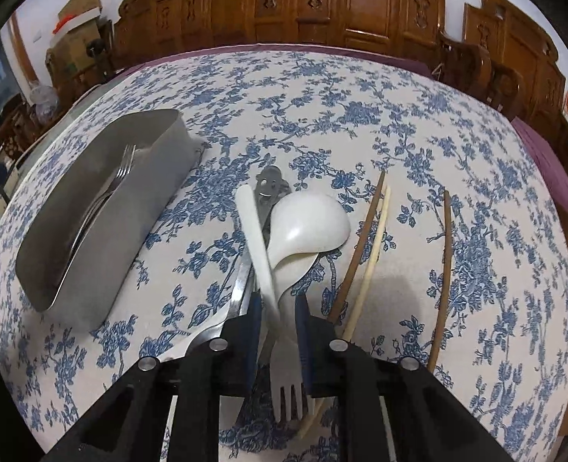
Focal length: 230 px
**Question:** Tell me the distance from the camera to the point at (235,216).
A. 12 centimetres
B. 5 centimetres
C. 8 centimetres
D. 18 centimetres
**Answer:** D.

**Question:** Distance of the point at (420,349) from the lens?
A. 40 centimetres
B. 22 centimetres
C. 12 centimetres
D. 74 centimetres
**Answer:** C.

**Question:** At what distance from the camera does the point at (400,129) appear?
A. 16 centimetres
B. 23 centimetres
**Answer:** B.

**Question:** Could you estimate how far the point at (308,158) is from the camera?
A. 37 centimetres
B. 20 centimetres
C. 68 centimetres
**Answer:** B.

